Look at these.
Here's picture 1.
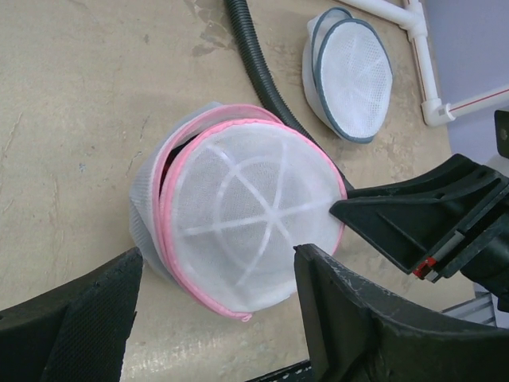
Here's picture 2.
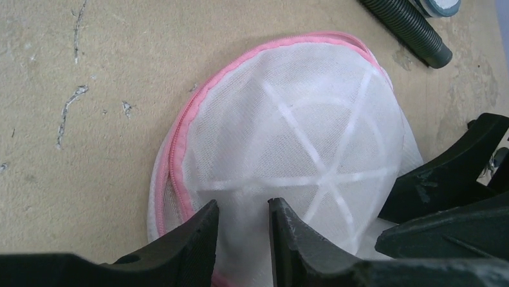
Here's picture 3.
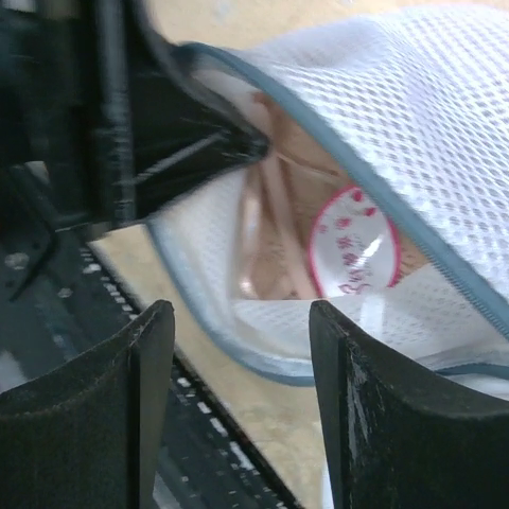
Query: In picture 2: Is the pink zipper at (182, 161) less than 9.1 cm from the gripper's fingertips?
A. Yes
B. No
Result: A.
